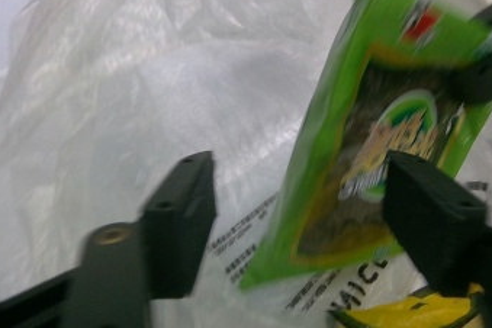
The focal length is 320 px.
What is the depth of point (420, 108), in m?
0.13
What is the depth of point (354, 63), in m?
0.11
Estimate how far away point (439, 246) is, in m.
0.07
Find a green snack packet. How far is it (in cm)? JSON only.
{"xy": [383, 106], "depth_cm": 12.5}
